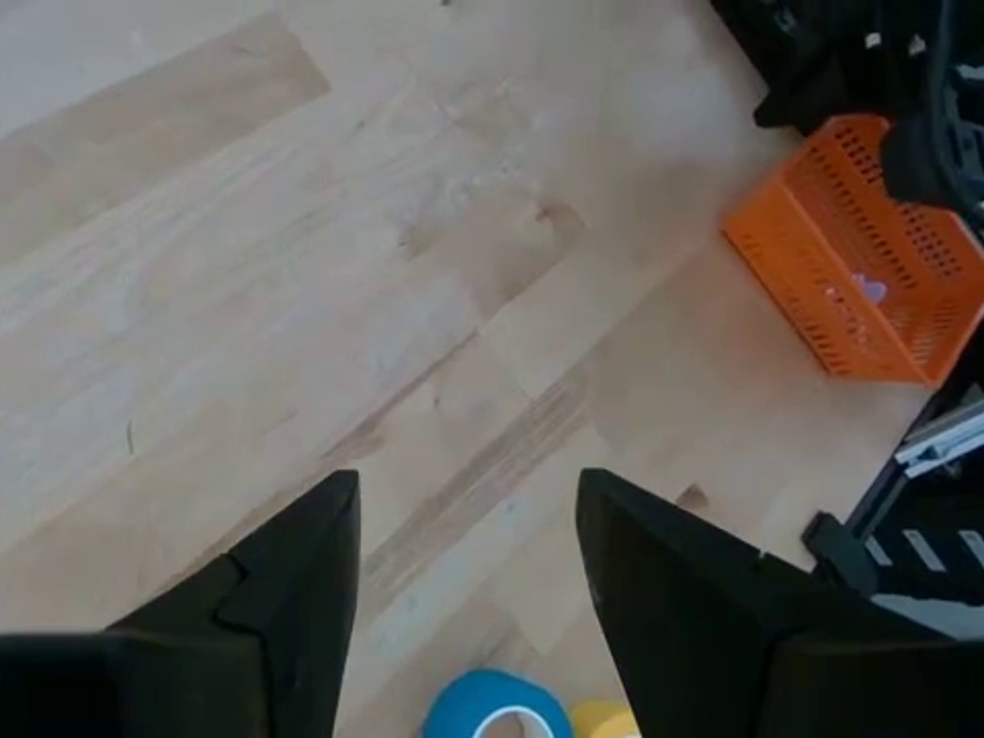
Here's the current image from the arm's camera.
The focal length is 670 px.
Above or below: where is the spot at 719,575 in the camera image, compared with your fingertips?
below

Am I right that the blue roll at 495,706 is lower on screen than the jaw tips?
yes

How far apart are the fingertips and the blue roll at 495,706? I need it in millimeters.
206 mm

